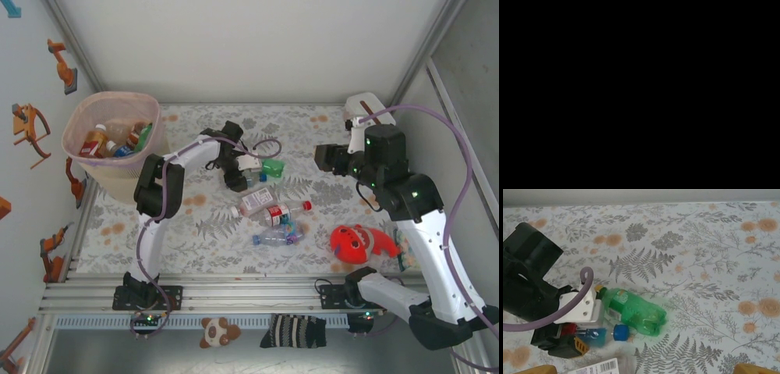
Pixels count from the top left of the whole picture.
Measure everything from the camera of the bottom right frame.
Is the breadth of the blue cap near (621, 333) smaller than 7.1 cm? Yes or no?
=> yes
Can you tell how far the blue cap near (621, 333) is from the camera? Roughly is fine.
=> approx. 46 cm
